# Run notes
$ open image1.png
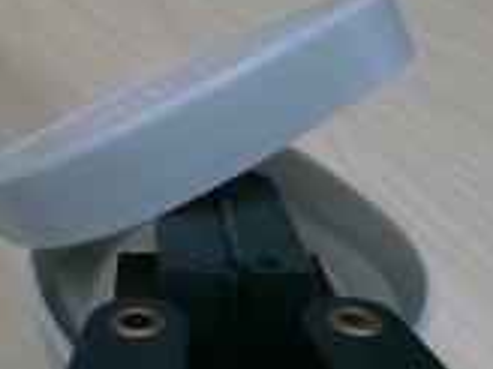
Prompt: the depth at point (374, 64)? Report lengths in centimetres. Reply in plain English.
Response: Roughly 9.6cm from the viewpoint.

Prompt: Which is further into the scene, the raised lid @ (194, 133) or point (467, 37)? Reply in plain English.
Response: Point (467, 37), by depth.

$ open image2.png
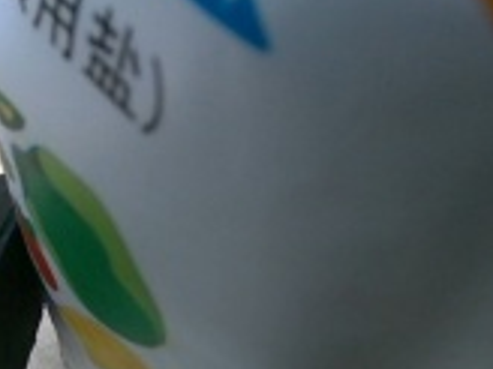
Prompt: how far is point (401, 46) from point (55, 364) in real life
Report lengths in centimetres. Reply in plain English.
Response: My estimate is 9.9cm.

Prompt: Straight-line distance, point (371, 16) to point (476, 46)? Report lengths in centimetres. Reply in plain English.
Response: About 0.6cm, straight-line.

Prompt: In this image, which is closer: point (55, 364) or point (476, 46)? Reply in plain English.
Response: point (476, 46)

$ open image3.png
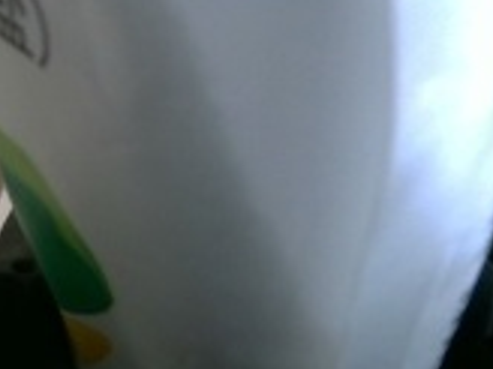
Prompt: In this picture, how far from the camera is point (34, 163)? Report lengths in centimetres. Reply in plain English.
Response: Roughly 6.0cm from the viewpoint.

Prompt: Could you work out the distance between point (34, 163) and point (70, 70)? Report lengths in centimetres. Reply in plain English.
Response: Looks like 1.3cm.

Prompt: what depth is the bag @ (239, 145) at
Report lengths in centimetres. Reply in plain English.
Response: I'd say 5.1cm.

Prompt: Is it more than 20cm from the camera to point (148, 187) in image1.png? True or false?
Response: false

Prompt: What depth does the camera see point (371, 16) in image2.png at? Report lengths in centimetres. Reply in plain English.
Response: 3.8cm, roughly.

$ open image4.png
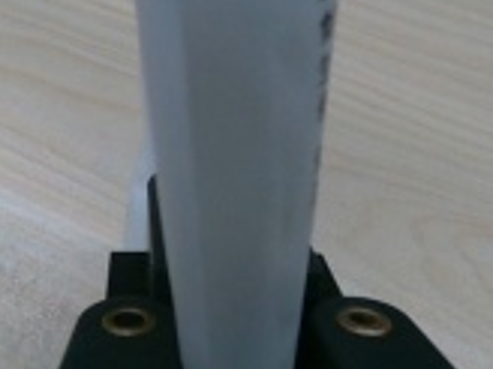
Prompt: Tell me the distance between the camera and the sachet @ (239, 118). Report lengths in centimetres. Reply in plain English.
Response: 5.1cm.

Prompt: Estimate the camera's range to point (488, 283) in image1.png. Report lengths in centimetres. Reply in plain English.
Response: Roughly 26.6cm from the viewpoint.

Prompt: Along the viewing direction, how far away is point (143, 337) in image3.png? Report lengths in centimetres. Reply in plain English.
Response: Around 7.0cm.

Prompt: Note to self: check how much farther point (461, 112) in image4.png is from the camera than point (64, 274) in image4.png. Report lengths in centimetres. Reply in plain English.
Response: Around 7.1cm, I think.

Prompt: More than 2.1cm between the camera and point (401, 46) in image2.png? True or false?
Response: true

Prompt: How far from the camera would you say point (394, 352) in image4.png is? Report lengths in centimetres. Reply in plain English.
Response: The depth is 7.1cm.

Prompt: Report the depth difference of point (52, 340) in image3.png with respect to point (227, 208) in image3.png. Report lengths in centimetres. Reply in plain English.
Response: My estimate is 2.3cm.

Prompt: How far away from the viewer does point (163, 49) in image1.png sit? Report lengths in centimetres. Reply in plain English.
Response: The depth is 35.0cm.

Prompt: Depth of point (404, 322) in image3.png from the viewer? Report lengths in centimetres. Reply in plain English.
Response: Close to 6.8cm.

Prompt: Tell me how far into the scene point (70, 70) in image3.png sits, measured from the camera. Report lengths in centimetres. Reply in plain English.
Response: The depth is 5.0cm.

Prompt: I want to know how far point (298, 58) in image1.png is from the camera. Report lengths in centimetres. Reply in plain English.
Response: Roughly 9.1cm.

